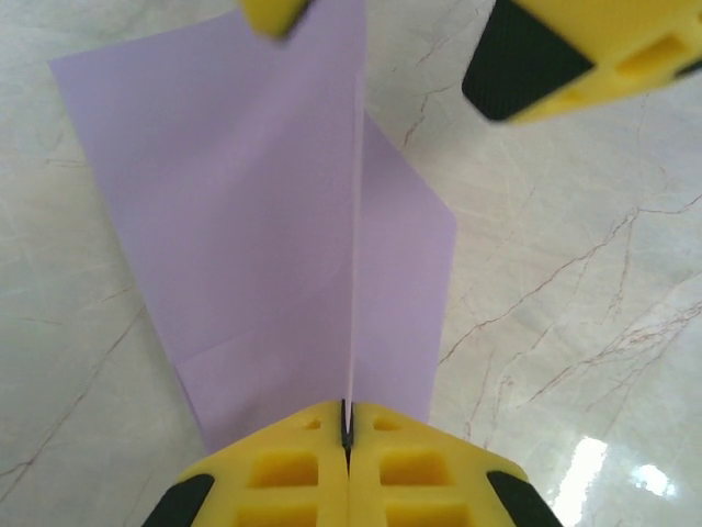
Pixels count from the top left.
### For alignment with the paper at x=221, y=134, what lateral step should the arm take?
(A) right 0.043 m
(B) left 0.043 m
B

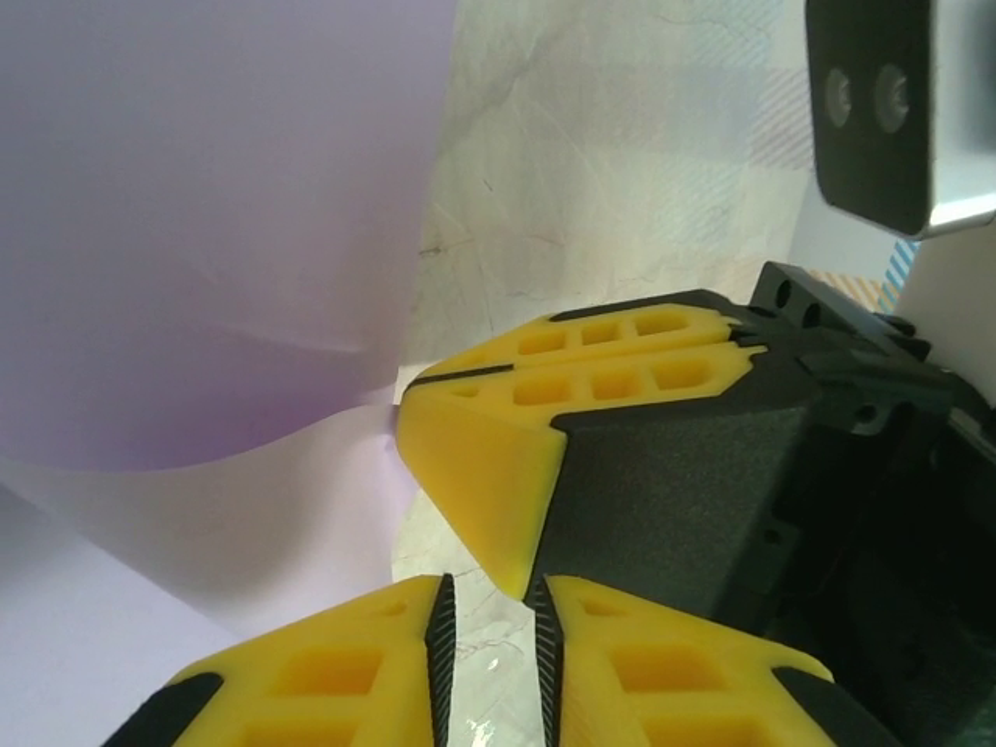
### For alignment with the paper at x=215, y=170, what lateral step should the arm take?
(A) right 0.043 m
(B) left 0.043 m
B

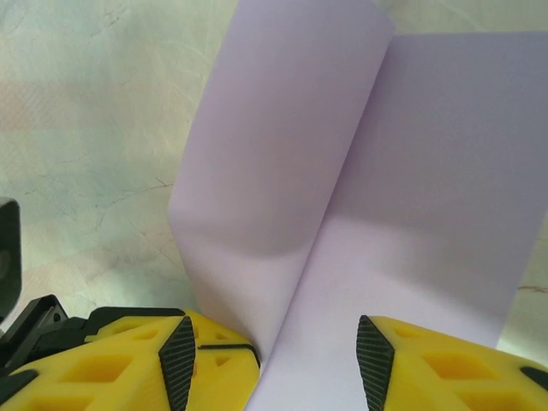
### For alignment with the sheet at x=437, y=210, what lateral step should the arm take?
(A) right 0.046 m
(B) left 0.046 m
A

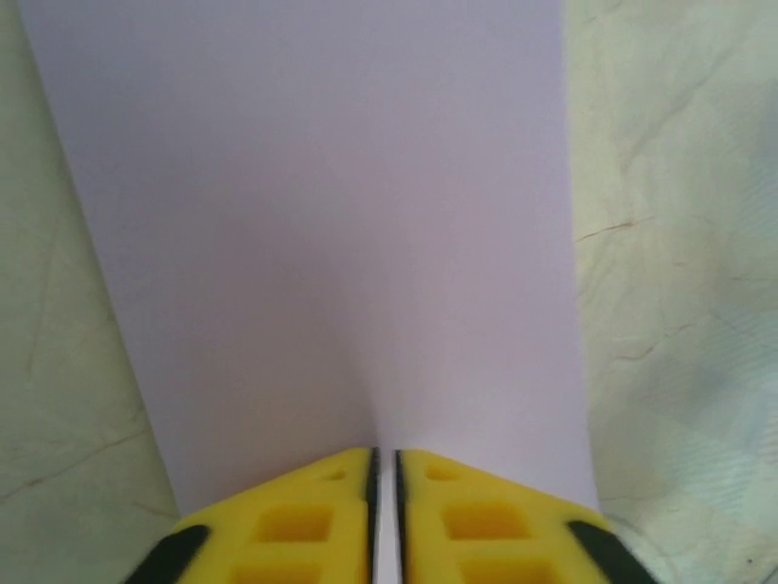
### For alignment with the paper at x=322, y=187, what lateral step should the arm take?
left 0.011 m

